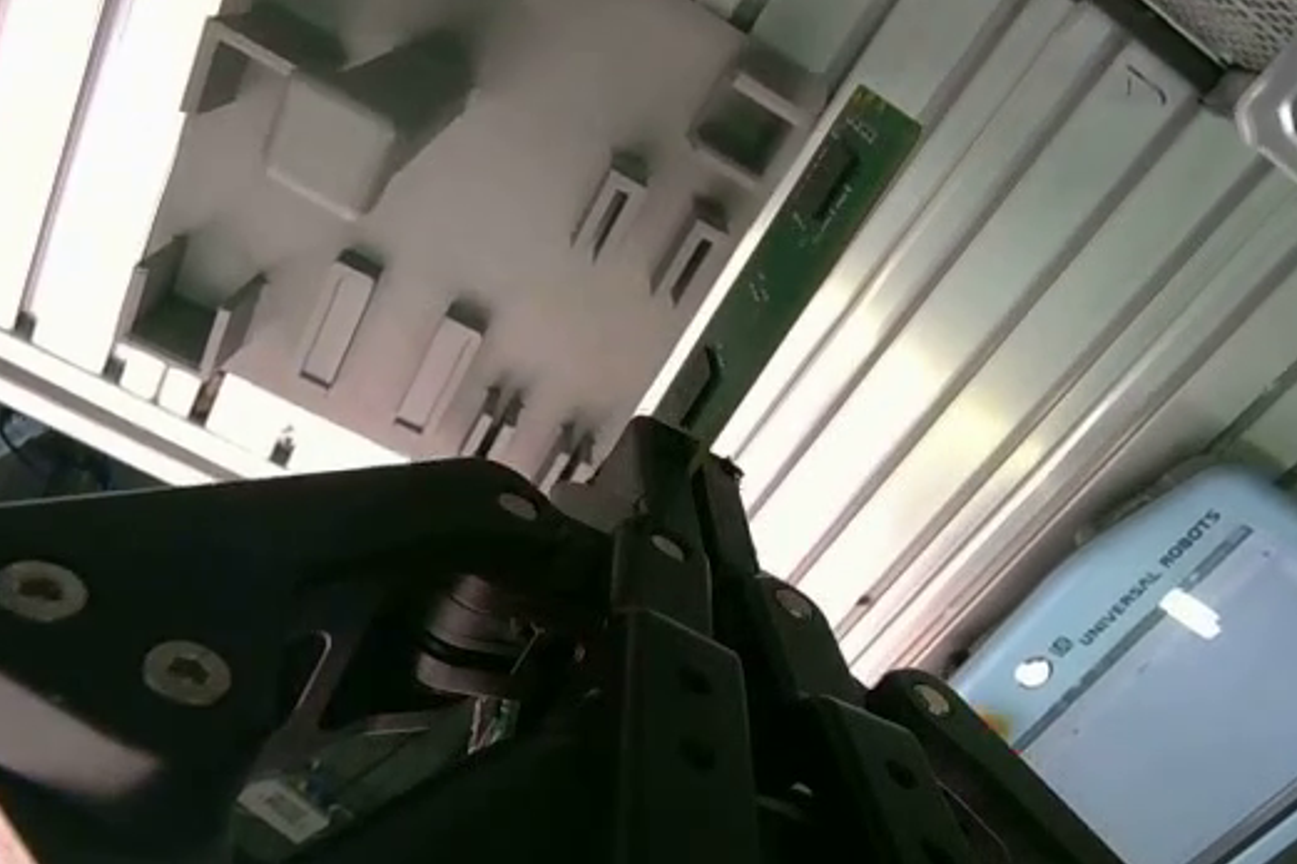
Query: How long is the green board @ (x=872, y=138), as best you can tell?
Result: I'd guess 0.058 m.
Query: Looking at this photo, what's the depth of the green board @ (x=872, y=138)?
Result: Around 0.151 m.
